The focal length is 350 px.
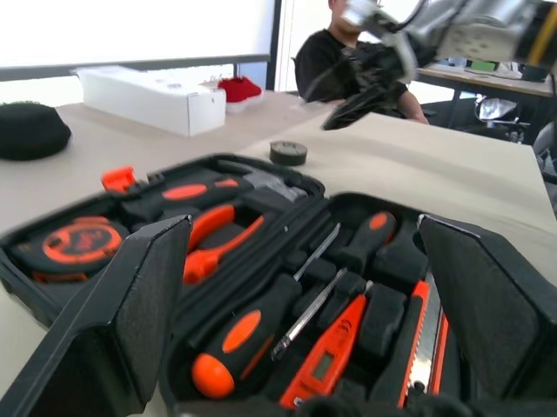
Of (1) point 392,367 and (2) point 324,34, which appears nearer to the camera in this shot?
(1) point 392,367

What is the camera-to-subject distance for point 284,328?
19.5cm

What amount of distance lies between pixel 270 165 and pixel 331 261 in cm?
15.2

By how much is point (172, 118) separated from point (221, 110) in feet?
0.280

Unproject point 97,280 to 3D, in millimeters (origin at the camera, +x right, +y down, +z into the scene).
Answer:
(-34, 13, 65)

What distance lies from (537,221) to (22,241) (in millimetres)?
473

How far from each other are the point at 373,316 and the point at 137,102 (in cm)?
50.3

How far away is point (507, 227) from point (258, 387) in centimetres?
32.2

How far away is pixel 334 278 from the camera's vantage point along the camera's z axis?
225 millimetres

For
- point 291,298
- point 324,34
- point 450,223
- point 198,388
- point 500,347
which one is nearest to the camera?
point 500,347

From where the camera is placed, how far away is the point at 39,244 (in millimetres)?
218

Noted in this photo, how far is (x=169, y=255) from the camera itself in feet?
0.274

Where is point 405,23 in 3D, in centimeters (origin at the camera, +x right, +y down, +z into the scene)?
(13.3, -19.5, 35.4)

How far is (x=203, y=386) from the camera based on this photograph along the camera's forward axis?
15.5 cm

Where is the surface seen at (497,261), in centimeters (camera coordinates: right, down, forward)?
(4.5, 1.0, 7.0)

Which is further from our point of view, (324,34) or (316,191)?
(324,34)

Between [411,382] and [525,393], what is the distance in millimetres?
113

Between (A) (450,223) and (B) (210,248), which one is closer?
(A) (450,223)

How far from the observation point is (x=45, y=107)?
422 millimetres

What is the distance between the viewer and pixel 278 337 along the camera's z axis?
190 millimetres

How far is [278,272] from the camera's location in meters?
0.224

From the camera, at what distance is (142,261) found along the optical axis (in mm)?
70

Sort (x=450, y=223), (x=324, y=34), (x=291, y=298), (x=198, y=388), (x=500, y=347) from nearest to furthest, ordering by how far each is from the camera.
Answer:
(x=500, y=347)
(x=450, y=223)
(x=198, y=388)
(x=291, y=298)
(x=324, y=34)
